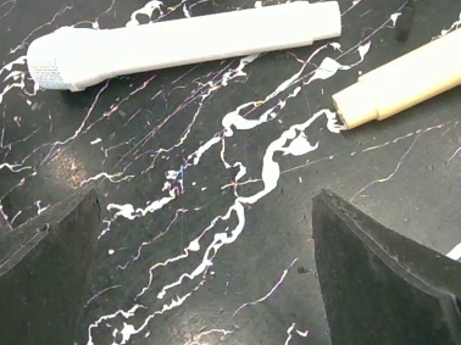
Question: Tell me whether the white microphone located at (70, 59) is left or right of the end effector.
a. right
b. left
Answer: b.

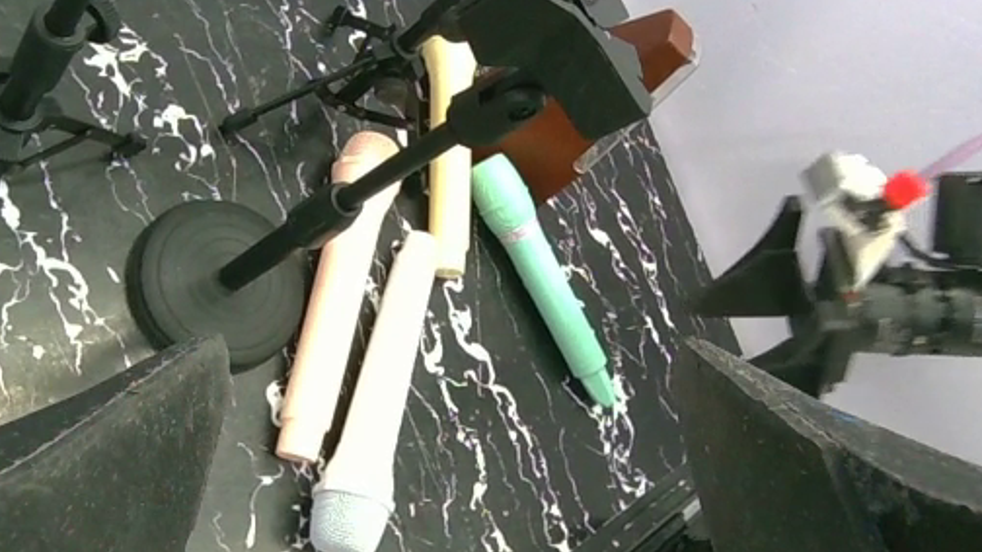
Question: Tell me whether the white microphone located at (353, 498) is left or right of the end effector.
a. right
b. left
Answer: b.

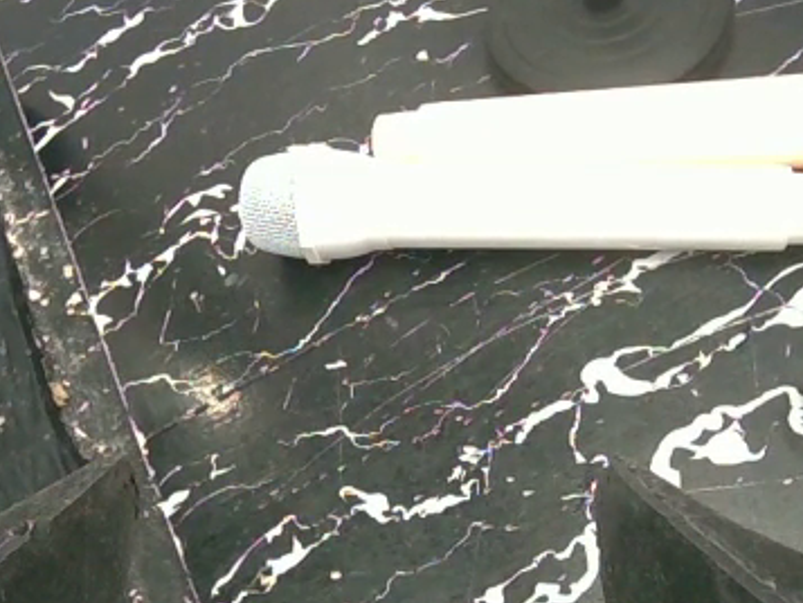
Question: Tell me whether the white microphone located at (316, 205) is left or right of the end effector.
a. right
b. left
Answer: b.

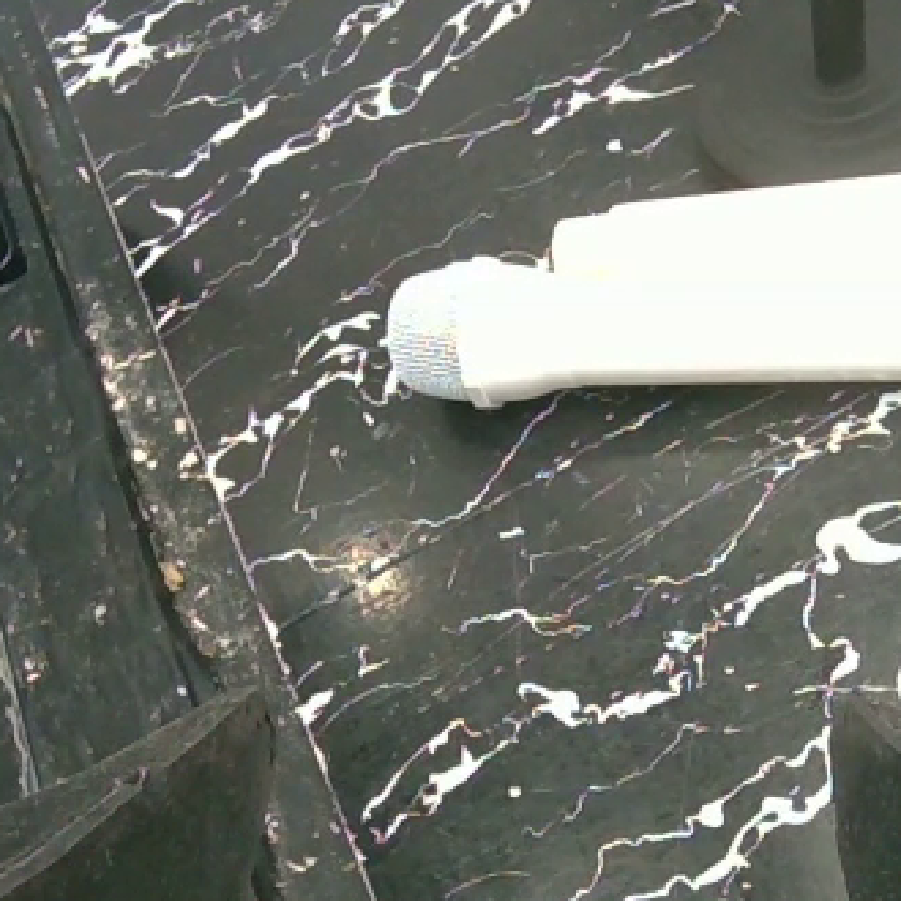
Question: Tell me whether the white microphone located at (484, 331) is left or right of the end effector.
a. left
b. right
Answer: a.

